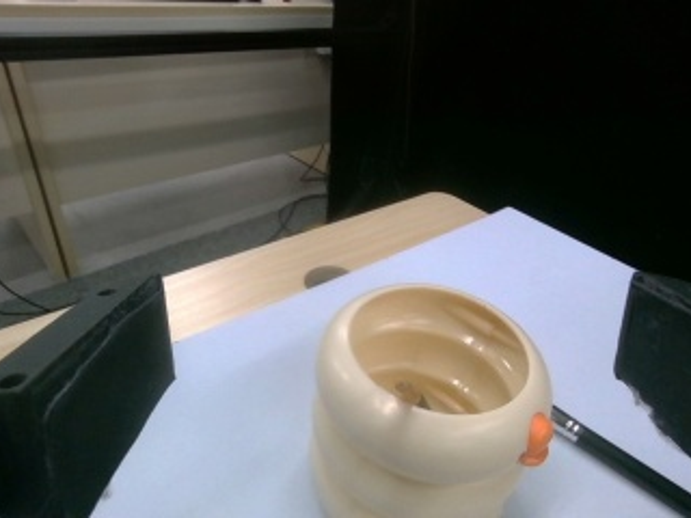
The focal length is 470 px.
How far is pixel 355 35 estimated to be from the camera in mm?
1223

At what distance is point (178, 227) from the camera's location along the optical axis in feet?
5.61

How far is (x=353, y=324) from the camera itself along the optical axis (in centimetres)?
21.1

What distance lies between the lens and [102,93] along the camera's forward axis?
125.4 cm

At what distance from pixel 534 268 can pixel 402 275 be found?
13.3 centimetres

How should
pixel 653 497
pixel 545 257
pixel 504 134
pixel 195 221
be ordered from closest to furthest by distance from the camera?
pixel 653 497, pixel 545 257, pixel 504 134, pixel 195 221

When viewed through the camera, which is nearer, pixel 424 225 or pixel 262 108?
pixel 424 225

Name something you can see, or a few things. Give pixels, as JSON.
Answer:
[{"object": "cup", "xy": [428, 398]}]

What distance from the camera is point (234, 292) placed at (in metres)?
0.41

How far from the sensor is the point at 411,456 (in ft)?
0.56

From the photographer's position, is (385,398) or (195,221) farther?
(195,221)

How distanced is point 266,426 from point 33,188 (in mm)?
1272

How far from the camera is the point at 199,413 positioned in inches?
10.85

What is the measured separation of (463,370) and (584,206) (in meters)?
0.91

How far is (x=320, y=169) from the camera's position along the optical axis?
2227 millimetres

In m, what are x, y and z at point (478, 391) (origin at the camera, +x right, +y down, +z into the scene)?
(0.070, 0.070, 0.245)

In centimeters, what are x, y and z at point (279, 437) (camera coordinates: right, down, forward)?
(-3.8, 10.2, 26.7)
